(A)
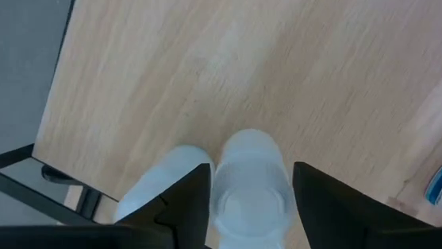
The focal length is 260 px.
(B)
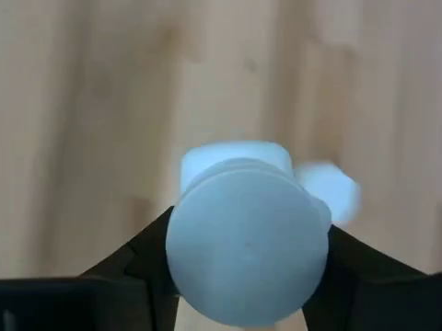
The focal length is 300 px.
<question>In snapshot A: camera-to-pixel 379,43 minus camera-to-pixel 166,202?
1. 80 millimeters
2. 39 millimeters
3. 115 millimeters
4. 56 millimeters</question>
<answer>4</answer>
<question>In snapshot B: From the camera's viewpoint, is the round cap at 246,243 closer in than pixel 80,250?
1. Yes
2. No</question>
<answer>1</answer>
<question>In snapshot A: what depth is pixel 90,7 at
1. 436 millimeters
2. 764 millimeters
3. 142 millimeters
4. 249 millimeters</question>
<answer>3</answer>
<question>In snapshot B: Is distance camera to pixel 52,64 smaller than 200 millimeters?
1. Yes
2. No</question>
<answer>2</answer>
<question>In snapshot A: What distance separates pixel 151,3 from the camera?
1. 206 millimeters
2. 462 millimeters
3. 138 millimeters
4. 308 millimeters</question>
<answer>3</answer>
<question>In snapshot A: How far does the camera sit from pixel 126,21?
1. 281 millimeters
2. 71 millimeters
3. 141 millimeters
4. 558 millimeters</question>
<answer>3</answer>
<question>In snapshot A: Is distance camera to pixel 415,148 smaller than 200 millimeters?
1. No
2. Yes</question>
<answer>1</answer>
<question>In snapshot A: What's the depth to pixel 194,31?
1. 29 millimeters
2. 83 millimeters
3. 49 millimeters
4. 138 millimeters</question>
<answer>4</answer>
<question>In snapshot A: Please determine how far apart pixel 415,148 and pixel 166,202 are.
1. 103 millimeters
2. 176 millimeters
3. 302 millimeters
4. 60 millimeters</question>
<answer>3</answer>
